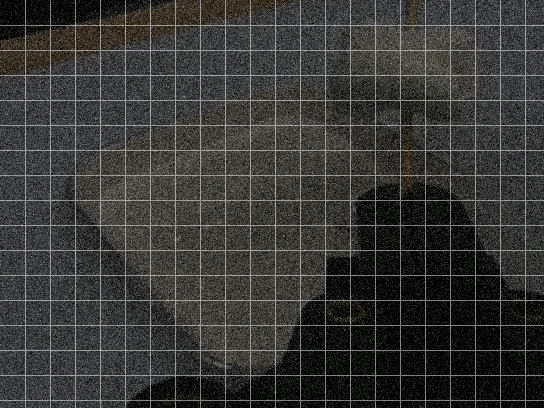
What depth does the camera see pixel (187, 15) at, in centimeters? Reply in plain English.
The camera sees pixel (187, 15) at a depth of 46.8 cm.
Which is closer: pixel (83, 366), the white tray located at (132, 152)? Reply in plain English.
In the depth comparison of pixel (83, 366) and the white tray located at (132, 152), the closer one is pixel (83, 366).
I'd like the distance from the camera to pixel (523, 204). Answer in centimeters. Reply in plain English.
From the viewpoint of this photo, pixel (523, 204) is 25.4 cm away.
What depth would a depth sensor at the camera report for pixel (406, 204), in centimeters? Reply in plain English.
By my estimate, pixel (406, 204) is 10.0 cm from the camera.
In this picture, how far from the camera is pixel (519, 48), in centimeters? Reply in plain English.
The depth of pixel (519, 48) is 38.7 cm.
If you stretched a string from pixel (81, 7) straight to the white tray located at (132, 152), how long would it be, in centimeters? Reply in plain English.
The distance of pixel (81, 7) from the white tray located at (132, 152) is about 183.9 cm.
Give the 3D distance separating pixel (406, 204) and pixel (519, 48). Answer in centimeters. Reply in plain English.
The vector from pixel (406, 204) to pixel (519, 48) has a length of 35.7 cm.
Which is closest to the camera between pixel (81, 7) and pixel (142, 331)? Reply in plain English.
Of the two, pixel (81, 7) and pixel (142, 331), the one nearest the camera is pixel (142, 331).
